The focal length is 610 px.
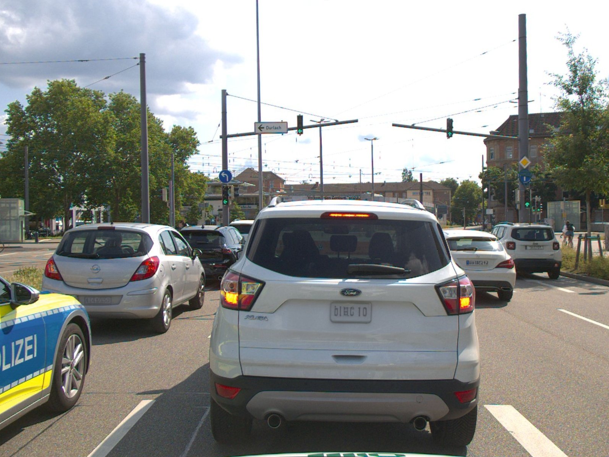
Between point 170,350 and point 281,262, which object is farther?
point 170,350

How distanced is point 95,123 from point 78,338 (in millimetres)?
76389

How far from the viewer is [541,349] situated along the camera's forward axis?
7722 mm

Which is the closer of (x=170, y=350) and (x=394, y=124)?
(x=170, y=350)

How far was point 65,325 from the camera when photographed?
4.73 metres

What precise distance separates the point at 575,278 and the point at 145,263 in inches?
567

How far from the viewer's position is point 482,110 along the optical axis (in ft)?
95.2

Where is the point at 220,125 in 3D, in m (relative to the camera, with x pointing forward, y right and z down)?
(29.87, -4.05, -4.76)

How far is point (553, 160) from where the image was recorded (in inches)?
815

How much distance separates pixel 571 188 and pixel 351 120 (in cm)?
1076

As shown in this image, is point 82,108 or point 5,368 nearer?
point 5,368

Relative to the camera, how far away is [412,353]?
3.53 metres

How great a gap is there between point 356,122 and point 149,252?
20.8m

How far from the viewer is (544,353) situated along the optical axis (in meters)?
7.45

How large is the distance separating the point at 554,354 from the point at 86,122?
7871cm

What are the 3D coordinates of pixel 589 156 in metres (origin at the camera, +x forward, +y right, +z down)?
(18.37, 8.63, -2.07)

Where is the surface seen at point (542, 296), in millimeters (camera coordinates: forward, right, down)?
(13301, 5215, 1428)

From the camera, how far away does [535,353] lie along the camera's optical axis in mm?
7481

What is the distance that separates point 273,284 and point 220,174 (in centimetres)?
2457

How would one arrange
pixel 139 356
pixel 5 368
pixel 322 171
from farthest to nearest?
pixel 322 171 → pixel 139 356 → pixel 5 368

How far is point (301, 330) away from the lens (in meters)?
3.59

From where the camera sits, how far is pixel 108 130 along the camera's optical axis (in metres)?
78.9

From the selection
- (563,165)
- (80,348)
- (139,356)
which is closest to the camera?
(80,348)
